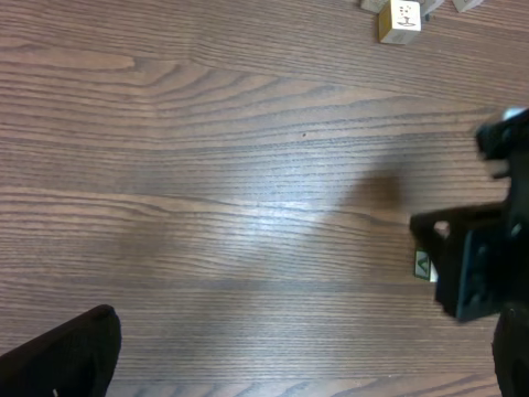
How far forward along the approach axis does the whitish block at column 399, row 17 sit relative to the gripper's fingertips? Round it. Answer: Approximately 31 centimeters.
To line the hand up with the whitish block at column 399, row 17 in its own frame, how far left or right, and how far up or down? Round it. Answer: It's 9 centimeters right and 8 centimeters up in the gripper's frame.
